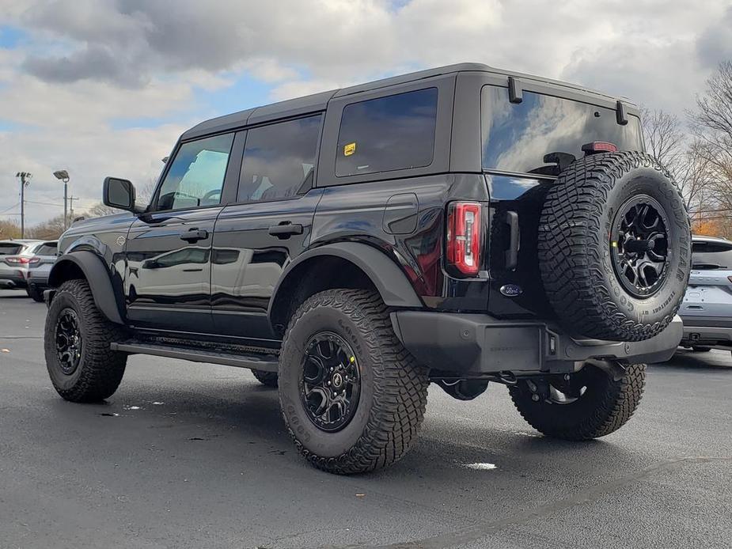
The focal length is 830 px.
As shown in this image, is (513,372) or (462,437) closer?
(513,372)

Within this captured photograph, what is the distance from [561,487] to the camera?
4281mm

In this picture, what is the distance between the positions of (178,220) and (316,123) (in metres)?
1.35

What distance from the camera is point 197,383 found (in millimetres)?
7855

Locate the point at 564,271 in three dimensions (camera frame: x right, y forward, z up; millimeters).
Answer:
(949, 3953, 13)

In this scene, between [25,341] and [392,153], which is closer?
[392,153]

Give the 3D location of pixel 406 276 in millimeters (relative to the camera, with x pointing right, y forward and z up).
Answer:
(202, 4137, -10)

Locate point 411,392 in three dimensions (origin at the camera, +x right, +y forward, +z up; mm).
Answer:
(227, 4172, -596)

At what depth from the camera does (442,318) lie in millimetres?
3953

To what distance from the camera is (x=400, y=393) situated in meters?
4.13

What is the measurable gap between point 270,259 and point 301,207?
364 millimetres

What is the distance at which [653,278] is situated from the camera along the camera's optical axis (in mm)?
4238

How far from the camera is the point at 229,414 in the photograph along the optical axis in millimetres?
6199

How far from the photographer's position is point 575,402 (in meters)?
5.34

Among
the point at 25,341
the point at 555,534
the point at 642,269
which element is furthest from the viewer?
the point at 25,341

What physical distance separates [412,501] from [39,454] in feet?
7.36

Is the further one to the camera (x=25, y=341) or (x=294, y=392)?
(x=25, y=341)

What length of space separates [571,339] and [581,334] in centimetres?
11

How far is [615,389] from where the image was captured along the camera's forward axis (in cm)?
510

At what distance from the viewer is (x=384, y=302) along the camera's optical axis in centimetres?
419

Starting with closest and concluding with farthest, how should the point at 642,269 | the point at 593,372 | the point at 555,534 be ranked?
the point at 555,534
the point at 642,269
the point at 593,372

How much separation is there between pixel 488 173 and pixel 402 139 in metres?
0.58

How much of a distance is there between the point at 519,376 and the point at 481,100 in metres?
1.43
